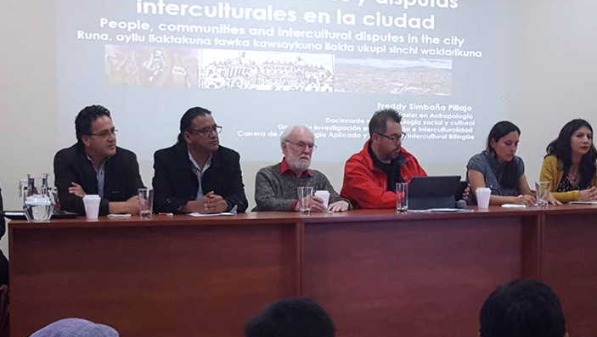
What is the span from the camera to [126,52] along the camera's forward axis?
4.48m

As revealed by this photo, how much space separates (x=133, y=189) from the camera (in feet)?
12.5

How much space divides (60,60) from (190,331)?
217 centimetres

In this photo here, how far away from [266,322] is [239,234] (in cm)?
189

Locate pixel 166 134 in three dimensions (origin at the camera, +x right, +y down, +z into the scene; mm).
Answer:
(-876, -226, 4589)

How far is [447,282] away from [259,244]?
0.97m

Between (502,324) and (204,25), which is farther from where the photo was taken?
(204,25)

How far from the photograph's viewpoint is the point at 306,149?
3.88m

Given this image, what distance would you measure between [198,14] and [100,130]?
1.34 metres

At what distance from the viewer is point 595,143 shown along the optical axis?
582cm

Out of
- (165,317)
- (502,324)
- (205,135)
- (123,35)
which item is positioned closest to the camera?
(502,324)

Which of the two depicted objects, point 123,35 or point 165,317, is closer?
point 165,317

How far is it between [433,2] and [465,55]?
1.52 feet

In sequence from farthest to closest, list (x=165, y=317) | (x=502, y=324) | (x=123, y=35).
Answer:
1. (x=123, y=35)
2. (x=165, y=317)
3. (x=502, y=324)

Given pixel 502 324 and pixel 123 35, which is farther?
pixel 123 35

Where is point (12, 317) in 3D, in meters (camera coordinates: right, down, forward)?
(-1.21, 0.63, 2.87)

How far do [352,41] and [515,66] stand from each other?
1425 mm

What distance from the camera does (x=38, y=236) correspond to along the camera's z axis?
2.92m

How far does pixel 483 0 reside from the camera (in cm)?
535

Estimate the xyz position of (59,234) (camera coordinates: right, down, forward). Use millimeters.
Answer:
(-1026, 285, 2941)

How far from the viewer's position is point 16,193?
171 inches

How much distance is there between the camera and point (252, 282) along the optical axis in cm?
316

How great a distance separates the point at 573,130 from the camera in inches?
176
